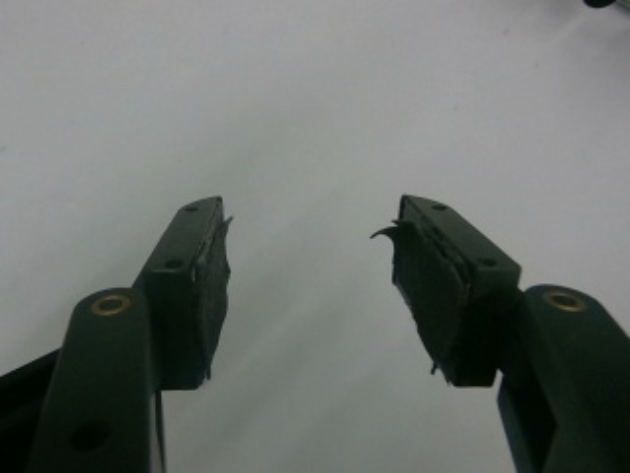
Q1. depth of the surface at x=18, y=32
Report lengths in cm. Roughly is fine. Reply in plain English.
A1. The surface at x=18, y=32 lies at roughly 18 cm from the camera.

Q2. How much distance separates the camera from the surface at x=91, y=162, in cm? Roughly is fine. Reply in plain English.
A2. The surface at x=91, y=162 is at a depth of 17 cm.

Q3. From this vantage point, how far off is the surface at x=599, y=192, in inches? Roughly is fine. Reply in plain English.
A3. In this image, the depth of the surface at x=599, y=192 is roughly 8 in.

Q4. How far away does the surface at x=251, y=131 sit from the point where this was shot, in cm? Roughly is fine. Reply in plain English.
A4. The surface at x=251, y=131 has a depth from the camera of 18 cm.

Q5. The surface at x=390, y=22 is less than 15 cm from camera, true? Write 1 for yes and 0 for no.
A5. 0

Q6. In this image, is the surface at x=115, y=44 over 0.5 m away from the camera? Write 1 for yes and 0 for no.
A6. 0

